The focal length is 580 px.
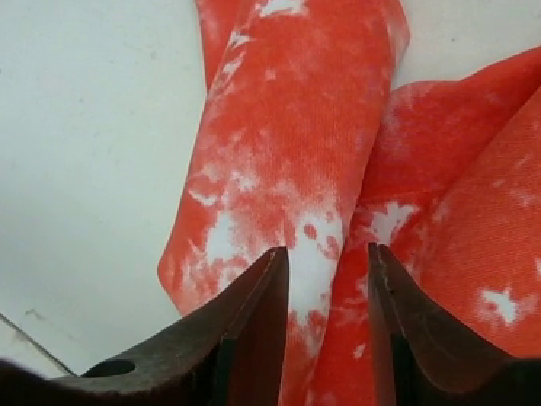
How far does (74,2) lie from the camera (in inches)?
14.33

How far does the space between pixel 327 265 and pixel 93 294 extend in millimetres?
164

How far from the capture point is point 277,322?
0.420 ft

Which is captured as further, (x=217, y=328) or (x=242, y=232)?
(x=242, y=232)

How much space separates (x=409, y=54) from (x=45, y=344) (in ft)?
0.80

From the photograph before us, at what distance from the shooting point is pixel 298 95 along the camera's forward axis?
0.22 metres

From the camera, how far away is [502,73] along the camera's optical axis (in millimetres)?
234

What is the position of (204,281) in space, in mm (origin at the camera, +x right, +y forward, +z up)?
(-23, 210, -28)

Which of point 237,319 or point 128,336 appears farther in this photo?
point 128,336

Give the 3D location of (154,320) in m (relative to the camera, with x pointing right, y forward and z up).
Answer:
(-0.057, 0.300, -0.059)

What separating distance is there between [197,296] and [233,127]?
0.06m

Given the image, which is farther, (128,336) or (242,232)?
(128,336)

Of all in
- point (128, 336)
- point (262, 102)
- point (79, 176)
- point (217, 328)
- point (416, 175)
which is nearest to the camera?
point (217, 328)

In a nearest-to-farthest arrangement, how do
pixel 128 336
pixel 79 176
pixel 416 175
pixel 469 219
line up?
1. pixel 469 219
2. pixel 416 175
3. pixel 128 336
4. pixel 79 176

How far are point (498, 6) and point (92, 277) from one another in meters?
0.25

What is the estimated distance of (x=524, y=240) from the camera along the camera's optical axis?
7.27 inches

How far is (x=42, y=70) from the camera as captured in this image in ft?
1.20

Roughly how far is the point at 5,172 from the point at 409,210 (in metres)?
0.24

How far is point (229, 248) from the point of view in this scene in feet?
0.69

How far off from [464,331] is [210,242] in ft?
0.44

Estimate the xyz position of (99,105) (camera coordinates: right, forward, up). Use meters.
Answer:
(-0.096, 0.341, 0.056)

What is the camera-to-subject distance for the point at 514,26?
0.812ft

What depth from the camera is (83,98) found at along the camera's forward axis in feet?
1.14
